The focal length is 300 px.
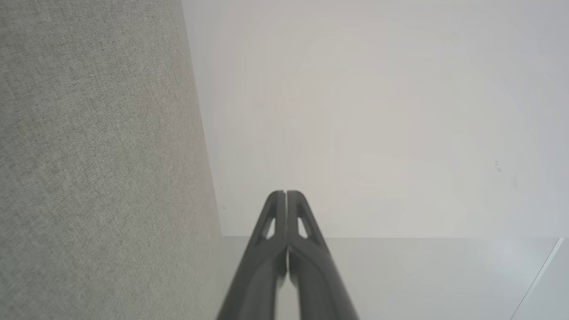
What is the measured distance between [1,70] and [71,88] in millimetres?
42

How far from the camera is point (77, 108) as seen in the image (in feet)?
0.597

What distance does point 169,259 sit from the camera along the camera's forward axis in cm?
31.8

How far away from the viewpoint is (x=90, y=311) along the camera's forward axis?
20.0cm

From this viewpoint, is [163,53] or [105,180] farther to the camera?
[163,53]

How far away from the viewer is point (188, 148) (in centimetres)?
37.4

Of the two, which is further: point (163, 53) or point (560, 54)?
point (560, 54)

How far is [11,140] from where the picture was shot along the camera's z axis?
0.142 metres

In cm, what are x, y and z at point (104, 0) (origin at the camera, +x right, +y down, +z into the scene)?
(-12.7, -11.3, 20.4)

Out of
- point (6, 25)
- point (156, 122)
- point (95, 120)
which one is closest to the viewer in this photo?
point (6, 25)

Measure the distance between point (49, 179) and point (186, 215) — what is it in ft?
0.698

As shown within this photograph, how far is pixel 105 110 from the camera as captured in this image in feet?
0.681

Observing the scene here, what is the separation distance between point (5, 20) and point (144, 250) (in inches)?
7.68

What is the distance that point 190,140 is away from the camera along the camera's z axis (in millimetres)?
385

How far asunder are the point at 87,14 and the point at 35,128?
8.5 centimetres

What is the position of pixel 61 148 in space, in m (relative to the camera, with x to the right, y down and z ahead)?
(-0.129, -0.006, 0.171)

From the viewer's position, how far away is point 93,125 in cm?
19.7

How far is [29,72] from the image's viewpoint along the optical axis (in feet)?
0.488

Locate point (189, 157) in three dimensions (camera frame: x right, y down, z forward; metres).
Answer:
(-0.120, -0.002, 0.379)

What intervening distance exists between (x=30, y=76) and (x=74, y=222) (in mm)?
88

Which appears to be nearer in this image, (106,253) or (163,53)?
(106,253)

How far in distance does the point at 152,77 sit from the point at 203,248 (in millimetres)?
266

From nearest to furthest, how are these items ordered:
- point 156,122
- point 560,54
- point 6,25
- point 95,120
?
point 6,25 → point 95,120 → point 156,122 → point 560,54
